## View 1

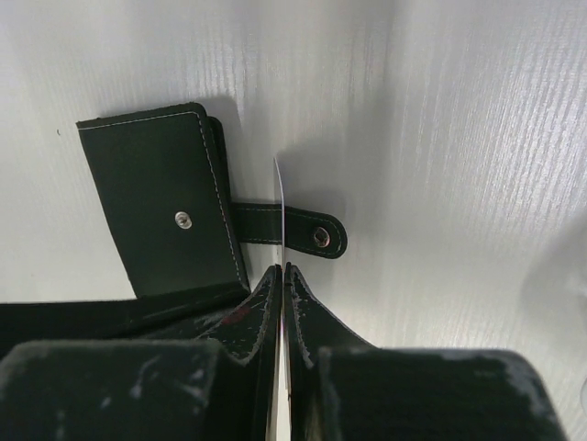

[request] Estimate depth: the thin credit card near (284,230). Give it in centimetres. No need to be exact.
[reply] About 17 centimetres
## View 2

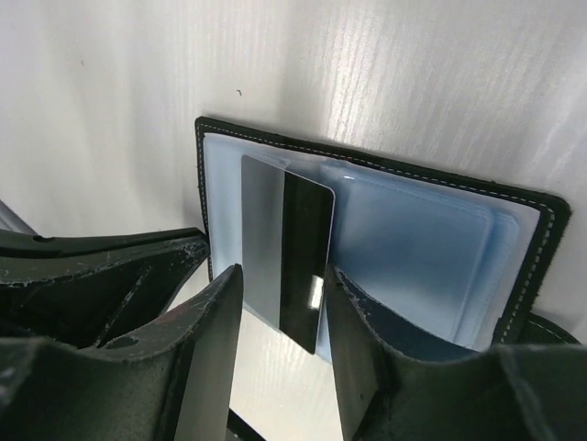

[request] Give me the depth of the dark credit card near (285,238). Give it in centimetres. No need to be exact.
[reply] About 16 centimetres
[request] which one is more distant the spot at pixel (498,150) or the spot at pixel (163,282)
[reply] The spot at pixel (163,282)
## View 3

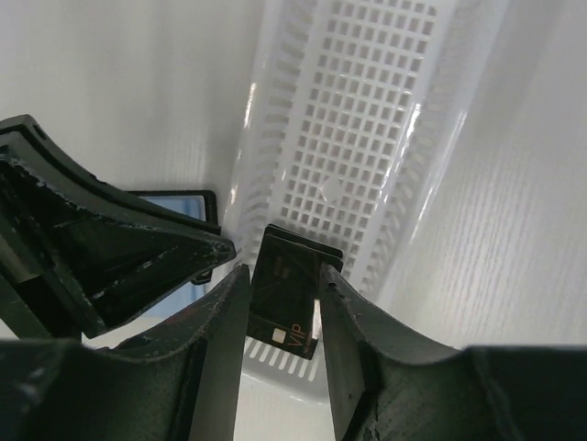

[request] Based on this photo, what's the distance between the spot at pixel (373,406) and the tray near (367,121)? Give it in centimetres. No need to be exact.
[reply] About 20 centimetres
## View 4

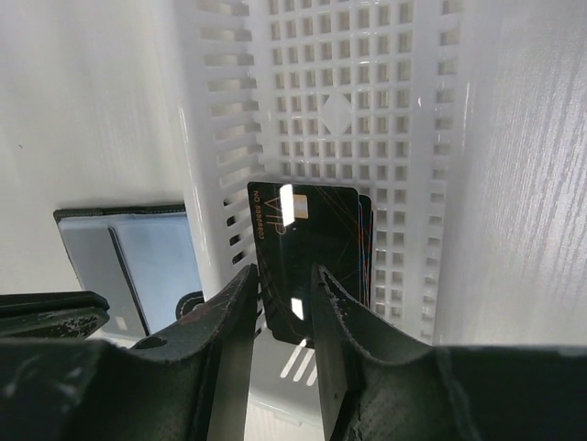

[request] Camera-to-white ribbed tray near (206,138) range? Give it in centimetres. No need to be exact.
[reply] About 16 centimetres
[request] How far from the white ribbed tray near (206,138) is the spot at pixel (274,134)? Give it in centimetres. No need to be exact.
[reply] About 3 centimetres
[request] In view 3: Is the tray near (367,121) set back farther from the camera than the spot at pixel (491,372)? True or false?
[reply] True
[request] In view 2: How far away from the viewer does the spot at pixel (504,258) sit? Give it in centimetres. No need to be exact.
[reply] About 11 centimetres
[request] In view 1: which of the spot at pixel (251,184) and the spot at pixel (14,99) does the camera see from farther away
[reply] The spot at pixel (14,99)
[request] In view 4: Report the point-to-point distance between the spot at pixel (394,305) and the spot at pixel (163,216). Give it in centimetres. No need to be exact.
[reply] About 14 centimetres
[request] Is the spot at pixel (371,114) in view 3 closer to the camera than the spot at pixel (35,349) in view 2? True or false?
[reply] False
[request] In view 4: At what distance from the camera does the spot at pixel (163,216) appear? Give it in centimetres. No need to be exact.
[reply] About 21 centimetres
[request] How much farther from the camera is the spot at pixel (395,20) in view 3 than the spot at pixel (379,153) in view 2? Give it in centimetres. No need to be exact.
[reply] 8 centimetres
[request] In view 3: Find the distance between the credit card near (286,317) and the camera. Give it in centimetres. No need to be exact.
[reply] About 26 centimetres
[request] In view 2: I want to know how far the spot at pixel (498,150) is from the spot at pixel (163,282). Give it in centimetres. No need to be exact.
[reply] About 17 centimetres
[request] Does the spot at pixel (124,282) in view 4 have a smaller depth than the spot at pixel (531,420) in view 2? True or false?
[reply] False
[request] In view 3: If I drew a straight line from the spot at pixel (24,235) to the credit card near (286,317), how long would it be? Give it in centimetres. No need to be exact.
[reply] About 17 centimetres
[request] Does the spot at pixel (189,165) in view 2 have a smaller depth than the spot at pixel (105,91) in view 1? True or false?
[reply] False
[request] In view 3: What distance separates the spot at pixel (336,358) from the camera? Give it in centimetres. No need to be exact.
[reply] About 10 centimetres
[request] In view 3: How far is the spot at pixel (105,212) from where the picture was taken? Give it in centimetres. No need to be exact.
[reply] About 16 centimetres
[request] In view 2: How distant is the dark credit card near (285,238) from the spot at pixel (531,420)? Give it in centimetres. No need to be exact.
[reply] About 14 centimetres
